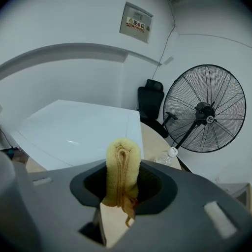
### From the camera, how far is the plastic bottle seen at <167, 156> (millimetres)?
223

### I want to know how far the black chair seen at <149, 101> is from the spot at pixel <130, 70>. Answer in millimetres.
593

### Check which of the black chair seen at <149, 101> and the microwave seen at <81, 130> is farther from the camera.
black chair

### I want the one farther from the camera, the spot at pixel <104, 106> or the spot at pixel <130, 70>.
spot at pixel <130, 70>

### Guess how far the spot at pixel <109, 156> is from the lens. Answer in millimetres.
80

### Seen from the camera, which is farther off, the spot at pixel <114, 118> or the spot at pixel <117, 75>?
spot at pixel <117, 75>

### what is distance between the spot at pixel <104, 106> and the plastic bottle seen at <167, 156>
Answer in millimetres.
319

